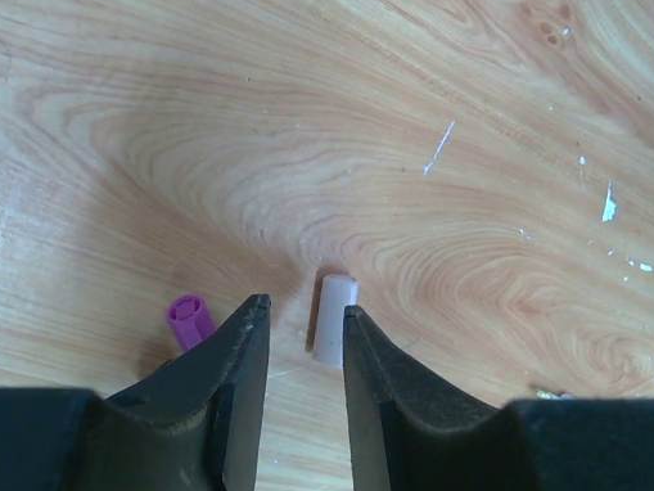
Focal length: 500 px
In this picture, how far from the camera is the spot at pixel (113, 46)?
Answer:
13.5 cm.
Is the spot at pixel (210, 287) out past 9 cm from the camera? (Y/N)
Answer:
Y.
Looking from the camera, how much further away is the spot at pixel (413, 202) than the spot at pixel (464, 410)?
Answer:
10.9 cm.
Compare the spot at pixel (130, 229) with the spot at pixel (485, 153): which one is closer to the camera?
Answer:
The spot at pixel (130, 229).
